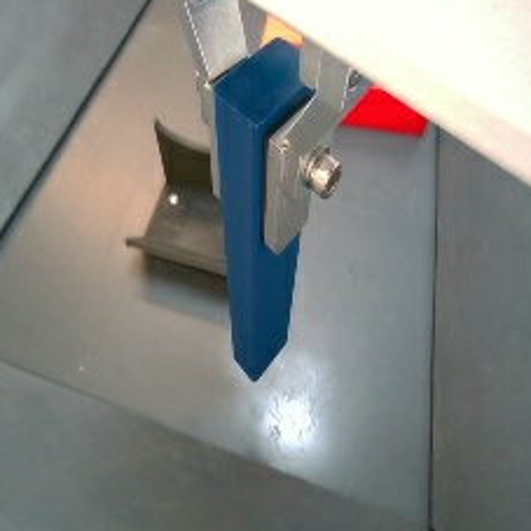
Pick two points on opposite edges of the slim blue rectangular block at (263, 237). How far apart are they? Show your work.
True size ~ 15.0 cm
Edges: (263, 50), (263, 370)
Apparent size = 370 - 50 = 320 px
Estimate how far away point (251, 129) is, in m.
0.12
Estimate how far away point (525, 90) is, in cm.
5.8
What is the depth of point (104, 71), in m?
0.57
